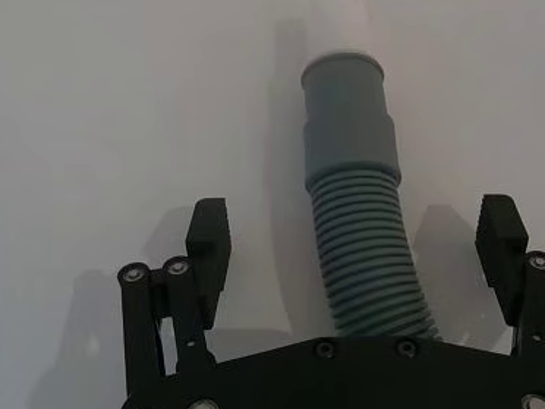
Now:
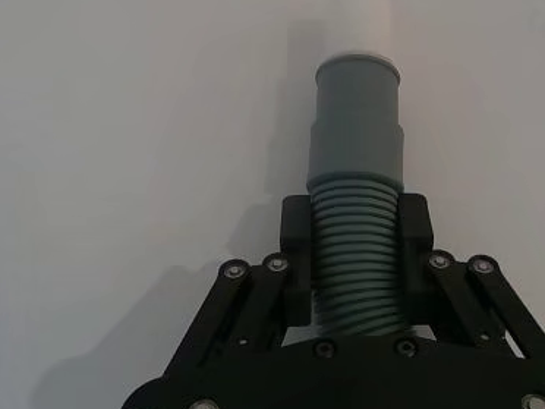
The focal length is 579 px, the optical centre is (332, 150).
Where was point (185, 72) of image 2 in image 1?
[189, 72]
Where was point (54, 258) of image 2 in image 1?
[59, 254]
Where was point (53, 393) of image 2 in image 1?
[56, 387]
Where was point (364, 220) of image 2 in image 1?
[365, 218]
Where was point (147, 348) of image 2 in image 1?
hidden
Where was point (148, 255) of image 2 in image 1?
[151, 252]
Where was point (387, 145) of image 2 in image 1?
[388, 145]
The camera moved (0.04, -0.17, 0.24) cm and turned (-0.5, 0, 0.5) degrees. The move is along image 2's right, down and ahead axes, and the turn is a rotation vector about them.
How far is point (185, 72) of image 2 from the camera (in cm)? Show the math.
Same point in image 1: (189, 72)
Lens distortion: small
Corrected for the turn = (189, 72) rotated by (0.5, 0, -0.5) degrees = (188, 68)
Shift in y = 68 − 72 = -4 px, too small to triangulate
Depth by eye ≈ 20.5 cm
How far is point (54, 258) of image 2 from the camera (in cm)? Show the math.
Same point in image 1: (59, 254)
Lens distortion: small
Corrected for the turn = (59, 254) rotated by (0.5, 0, -0.5) degrees = (60, 251)
Shift in y = 251 − 258 = -7 px, too small to triangulate
Depth by eye ≈ 17.3 cm
